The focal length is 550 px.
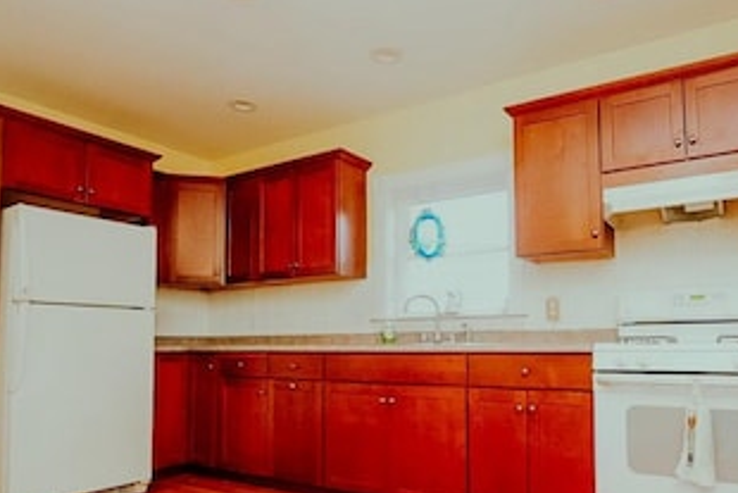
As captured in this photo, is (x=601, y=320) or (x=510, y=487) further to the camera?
(x=601, y=320)

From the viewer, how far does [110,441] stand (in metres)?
3.23

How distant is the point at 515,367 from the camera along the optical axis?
96.7 inches

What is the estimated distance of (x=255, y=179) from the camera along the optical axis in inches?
165

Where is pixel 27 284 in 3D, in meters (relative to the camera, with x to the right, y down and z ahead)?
(-1.70, 0.23, 3.02)

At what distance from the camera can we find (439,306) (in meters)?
3.50

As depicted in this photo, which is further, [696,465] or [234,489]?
[234,489]

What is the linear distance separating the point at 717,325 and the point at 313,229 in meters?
2.50

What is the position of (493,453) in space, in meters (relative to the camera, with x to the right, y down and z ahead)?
(0.60, 0.99, 2.46)

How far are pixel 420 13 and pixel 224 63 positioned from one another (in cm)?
117

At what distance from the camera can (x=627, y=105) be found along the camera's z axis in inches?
103

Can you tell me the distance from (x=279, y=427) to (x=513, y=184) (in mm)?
2029

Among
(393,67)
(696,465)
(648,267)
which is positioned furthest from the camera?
(393,67)

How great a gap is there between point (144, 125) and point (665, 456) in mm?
3909

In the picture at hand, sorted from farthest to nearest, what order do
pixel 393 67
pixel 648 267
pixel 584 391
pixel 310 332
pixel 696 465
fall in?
pixel 310 332 > pixel 393 67 > pixel 648 267 > pixel 584 391 > pixel 696 465

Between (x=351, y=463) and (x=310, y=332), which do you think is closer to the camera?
(x=351, y=463)

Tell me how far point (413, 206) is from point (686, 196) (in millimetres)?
1819

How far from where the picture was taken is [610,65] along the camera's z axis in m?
3.07

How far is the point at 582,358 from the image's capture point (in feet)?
7.47

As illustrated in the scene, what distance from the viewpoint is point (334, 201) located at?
3774 millimetres

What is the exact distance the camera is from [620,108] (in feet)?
8.66

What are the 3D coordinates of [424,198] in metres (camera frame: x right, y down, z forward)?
(0.41, -0.29, 3.75)

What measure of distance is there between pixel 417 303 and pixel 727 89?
2063mm
